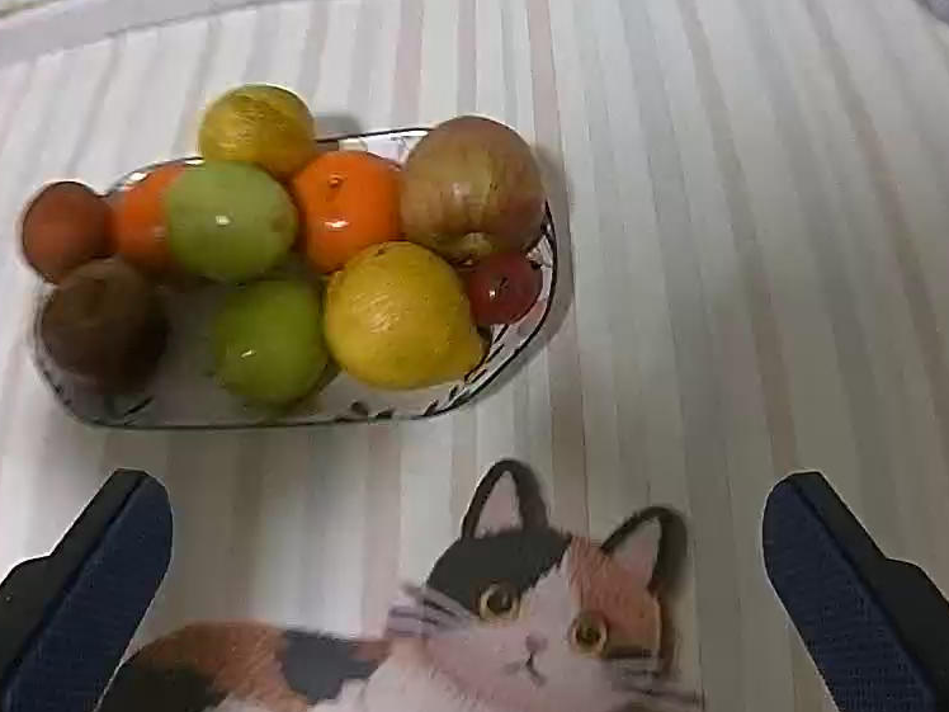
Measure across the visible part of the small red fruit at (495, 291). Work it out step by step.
Physical size: about 3.5 cm
Opposite edges: (468, 298), (542, 280)
Apparent size = sqrt((542 - 468)^2 + (298 - 280)^2) = 76 px
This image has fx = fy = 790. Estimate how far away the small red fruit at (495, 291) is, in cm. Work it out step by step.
Depth = focal length * physical size / apparent size = 790 * 3.5 / 76 = 36.4 cm
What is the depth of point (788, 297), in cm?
35.8
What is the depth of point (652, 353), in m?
0.35
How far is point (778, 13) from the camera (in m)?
0.46
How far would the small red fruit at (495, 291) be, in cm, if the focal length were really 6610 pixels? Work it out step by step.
Depth = focal length * physical size / apparent size = 6610 * 3.5 / 76 = 304.4 cm
